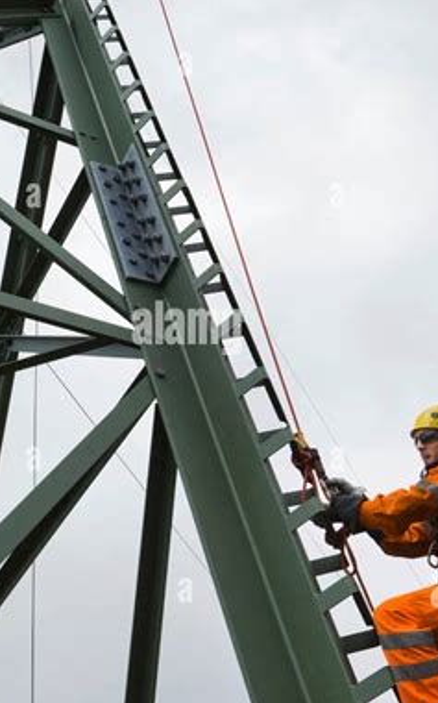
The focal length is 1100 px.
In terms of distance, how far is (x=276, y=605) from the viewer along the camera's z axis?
3.55m

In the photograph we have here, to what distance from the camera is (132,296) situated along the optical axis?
4.43m

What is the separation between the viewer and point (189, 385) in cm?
415

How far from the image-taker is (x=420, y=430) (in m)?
4.85

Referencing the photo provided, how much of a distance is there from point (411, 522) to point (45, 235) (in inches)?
75.8

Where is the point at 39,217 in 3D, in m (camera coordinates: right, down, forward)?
(-0.93, -0.70, 5.71)

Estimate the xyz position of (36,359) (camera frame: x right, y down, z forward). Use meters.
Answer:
(-0.77, 0.04, 4.57)

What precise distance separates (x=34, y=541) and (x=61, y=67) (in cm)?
245

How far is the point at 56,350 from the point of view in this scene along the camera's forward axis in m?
4.57

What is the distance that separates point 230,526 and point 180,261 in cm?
123

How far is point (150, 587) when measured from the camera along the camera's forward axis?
4.30m

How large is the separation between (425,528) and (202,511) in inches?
46.4

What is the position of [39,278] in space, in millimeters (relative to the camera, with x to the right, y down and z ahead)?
(-929, -378, 5672)

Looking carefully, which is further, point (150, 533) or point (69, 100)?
point (69, 100)

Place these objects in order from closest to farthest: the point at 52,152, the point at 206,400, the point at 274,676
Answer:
1. the point at 274,676
2. the point at 206,400
3. the point at 52,152

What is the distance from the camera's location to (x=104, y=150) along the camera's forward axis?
5047 mm

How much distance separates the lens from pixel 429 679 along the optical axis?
3.94m

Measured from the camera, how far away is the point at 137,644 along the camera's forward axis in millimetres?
4296

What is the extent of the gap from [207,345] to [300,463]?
581 millimetres

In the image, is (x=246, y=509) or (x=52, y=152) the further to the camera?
(x=52, y=152)

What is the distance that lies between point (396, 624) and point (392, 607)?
66 millimetres

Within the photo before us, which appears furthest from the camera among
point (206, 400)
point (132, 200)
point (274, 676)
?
point (132, 200)
